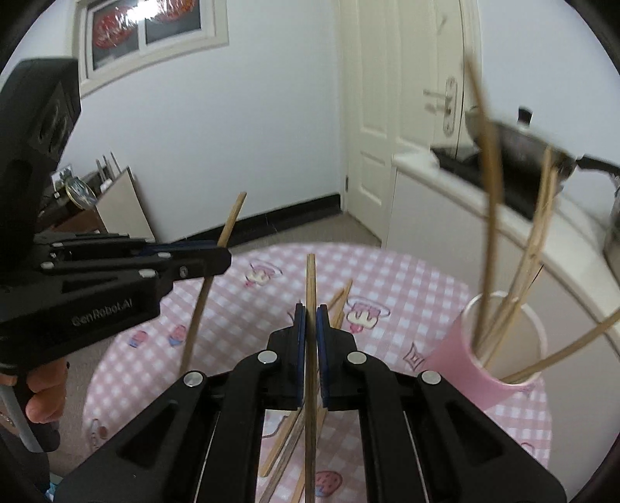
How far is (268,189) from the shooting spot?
5.120 ft

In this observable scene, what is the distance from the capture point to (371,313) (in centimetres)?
26.8

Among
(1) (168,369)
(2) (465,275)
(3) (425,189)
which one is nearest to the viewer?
(1) (168,369)

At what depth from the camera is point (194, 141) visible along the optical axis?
46.52 inches

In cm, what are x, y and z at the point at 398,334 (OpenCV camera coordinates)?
(9.9, 9.1, 24.1)

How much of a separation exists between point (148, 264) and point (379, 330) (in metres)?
0.23

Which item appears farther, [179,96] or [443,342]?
[179,96]

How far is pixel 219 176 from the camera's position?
1375 mm

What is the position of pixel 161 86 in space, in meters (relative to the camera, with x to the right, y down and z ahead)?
(-0.815, -0.921, 0.897)

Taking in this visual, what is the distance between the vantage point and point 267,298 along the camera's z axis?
0.30m

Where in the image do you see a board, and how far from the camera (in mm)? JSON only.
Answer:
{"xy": [123, 208], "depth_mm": 889}

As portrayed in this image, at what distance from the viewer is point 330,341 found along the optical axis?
91 mm

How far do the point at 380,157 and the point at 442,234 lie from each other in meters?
0.95

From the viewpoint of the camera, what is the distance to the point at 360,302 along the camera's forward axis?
28.2cm

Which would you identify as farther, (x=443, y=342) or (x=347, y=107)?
(x=347, y=107)

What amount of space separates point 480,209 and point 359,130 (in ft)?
3.89

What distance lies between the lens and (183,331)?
0.26 m

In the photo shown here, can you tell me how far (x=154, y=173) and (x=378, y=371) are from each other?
1.54 meters

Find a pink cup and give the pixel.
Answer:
(484,367)
